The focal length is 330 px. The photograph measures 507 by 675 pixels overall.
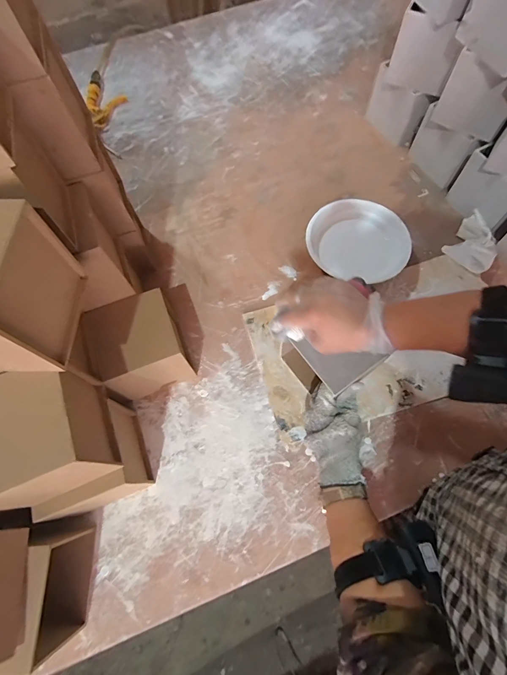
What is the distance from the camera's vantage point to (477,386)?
0.31 meters

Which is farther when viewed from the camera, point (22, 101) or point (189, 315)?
point (189, 315)

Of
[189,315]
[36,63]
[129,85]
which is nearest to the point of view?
[36,63]

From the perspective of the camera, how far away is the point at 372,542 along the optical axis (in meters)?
0.34

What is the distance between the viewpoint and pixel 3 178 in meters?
0.28

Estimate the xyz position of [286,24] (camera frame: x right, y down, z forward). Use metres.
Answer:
(0.090, -0.848, 0.890)

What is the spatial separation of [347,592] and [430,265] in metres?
0.52

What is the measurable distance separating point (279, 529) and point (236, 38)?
112.8 centimetres

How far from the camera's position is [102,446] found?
35.8 cm

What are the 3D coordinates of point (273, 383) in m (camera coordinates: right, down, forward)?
(0.033, 0.075, 0.534)

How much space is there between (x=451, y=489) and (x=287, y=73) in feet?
3.15

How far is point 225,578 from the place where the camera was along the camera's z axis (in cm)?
44.1

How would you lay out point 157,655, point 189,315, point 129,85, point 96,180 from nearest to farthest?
point 96,180 → point 189,315 → point 129,85 → point 157,655

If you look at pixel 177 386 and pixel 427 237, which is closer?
pixel 177 386

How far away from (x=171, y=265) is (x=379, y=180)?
461 millimetres

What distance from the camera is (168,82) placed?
0.82 metres

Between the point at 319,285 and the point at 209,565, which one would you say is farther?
the point at 209,565

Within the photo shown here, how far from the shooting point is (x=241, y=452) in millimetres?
501

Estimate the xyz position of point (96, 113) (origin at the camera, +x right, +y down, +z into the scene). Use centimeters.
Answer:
(-36.2, -51.8, 75.9)

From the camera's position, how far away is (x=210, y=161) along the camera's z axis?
0.72 meters

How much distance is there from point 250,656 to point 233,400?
1004 millimetres

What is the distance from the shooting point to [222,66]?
2.748 feet

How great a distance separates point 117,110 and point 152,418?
748 millimetres
